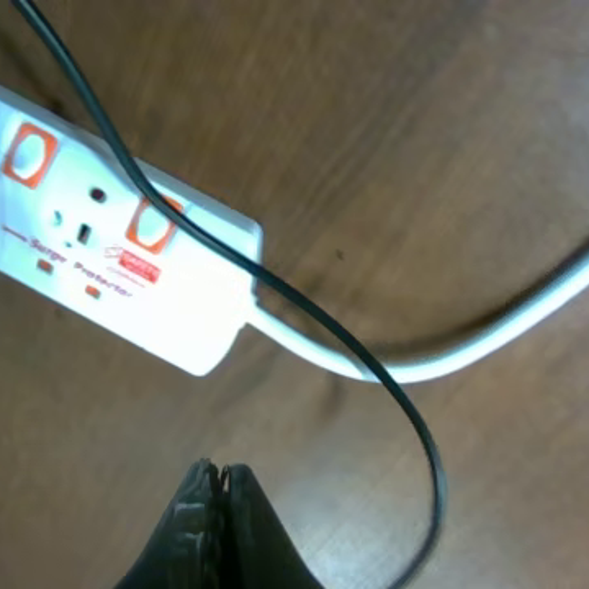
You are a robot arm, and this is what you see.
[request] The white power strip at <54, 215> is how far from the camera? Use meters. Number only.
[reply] 0.209
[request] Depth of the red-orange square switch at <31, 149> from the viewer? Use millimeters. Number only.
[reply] 201
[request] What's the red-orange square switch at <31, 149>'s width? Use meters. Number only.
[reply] 0.016
